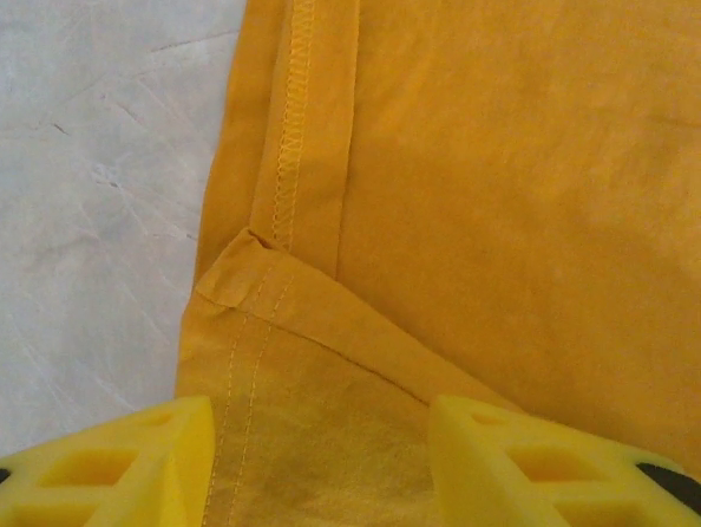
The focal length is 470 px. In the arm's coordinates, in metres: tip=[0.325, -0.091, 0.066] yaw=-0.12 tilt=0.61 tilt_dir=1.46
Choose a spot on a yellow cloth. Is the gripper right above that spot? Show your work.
Yellow cloth: at (453, 196)
Where the gripper would land: (320, 402)
Error right in the image ≈ 0.042 m
Error up in the image ≈ 0.056 m
Image right, in the arm's axes = (cos(yaw), sin(yaw)) = (cos(-0.12), sin(-0.12)) = (0.993, -0.120)
Image up, in the arm's axes = (-sin(yaw), cos(yaw)) = (0.120, 0.993)
Move = error right · image right + error up · image up = 0.042 · (0.993, -0.120) + 0.056 · (0.120, 0.993) = (0.048, 0.051) m
Goal = tip + move = (0.325, -0.091) + (0.048, 0.051) = (0.373, -0.040) m
Length of the move = √(0.048² + 0.051²) = 0.070 m
Lined up (within 0.02 m)? 0.070 ≥ 0.02, so no
